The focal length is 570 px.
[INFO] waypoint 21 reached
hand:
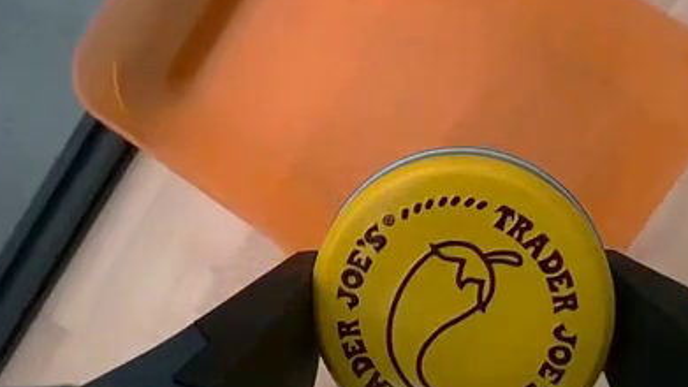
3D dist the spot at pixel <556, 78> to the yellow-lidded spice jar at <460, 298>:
17.2 centimetres
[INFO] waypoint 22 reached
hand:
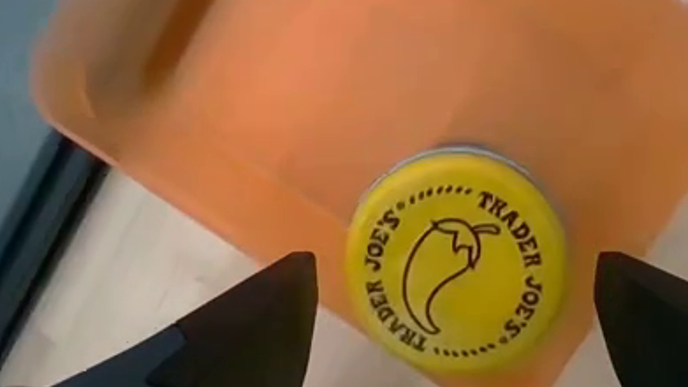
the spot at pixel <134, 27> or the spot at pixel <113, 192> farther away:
the spot at pixel <113, 192>
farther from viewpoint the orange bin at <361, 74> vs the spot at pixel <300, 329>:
the orange bin at <361, 74>
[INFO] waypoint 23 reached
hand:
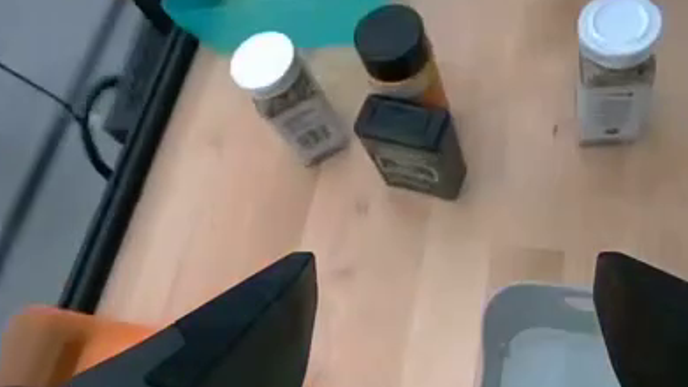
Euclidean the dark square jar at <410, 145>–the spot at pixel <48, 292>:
150.5 centimetres
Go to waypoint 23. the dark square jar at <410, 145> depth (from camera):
34.2 centimetres
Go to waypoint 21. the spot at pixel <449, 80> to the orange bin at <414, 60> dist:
1.7 centimetres
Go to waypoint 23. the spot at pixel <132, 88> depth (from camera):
57.1 centimetres
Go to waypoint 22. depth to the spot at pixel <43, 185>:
24.2 centimetres
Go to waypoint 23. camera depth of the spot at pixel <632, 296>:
8.7 centimetres
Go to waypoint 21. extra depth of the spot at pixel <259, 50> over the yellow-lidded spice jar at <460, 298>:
16.5 centimetres
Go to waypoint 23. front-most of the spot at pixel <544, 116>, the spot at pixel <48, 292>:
the spot at pixel <544, 116>
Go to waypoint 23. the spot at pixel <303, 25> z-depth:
47.6 centimetres
